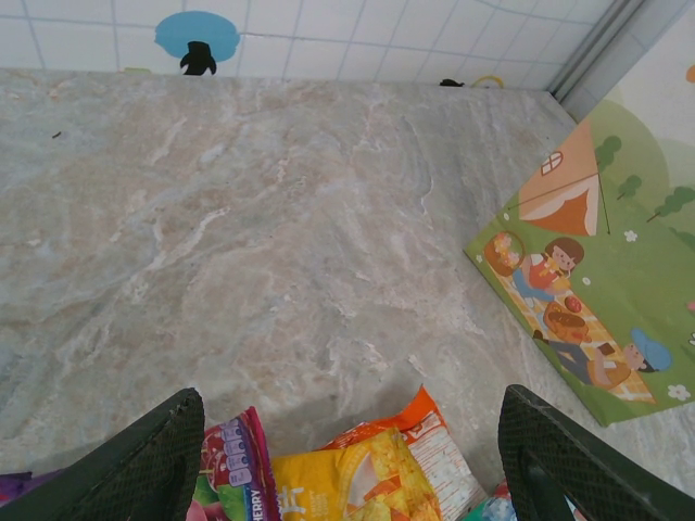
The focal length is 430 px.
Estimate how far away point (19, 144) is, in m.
0.357
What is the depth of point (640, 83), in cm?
27.9
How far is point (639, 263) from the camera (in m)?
0.301
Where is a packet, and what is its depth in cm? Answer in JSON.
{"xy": [373, 480], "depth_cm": 22.9}
